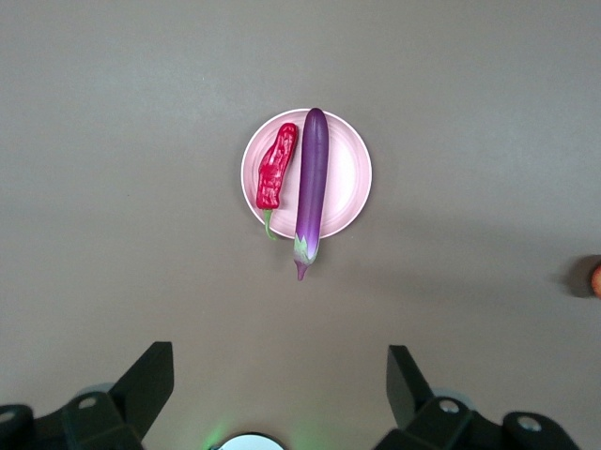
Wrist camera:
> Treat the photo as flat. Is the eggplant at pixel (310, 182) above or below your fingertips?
above
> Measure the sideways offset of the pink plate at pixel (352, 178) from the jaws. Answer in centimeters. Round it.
right: 9 cm
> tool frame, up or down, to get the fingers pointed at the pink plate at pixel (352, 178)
up
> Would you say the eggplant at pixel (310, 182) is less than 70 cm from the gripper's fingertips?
yes
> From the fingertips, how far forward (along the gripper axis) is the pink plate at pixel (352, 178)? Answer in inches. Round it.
roughly 16 in
